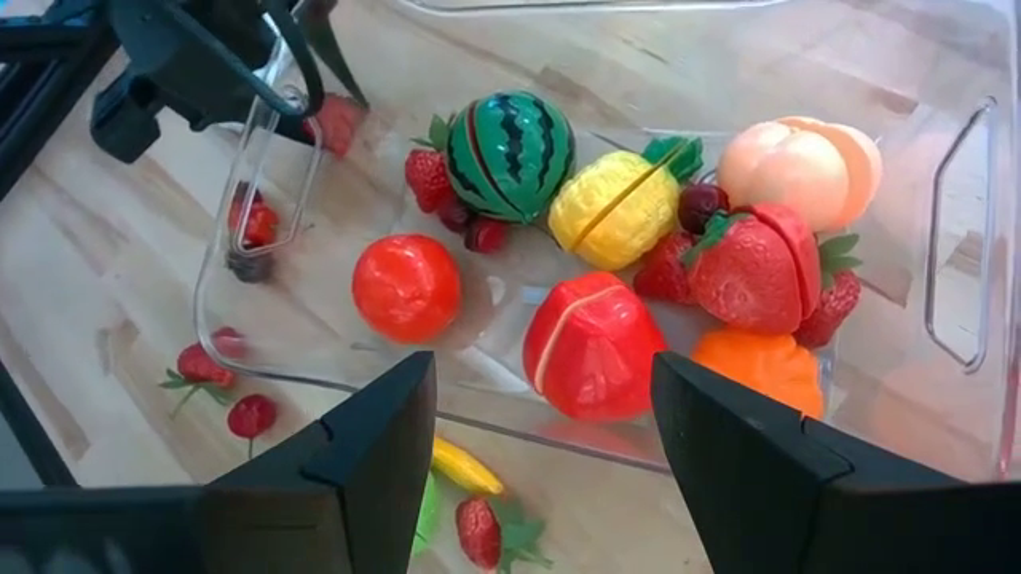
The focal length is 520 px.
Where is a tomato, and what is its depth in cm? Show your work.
Pixel: (406, 287)
Endpoints: (406, 235), (406, 343)
Apparent size = 343 - 235 = 108 px
True size ≈ 5.2 cm
Depth = focal length · true size / apparent size = 520 · 5.2 / 108 = 25.0 cm
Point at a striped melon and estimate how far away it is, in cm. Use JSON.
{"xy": [509, 157], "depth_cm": 23.7}
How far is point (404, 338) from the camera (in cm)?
24.9
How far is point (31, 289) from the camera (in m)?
0.394
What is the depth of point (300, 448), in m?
0.065
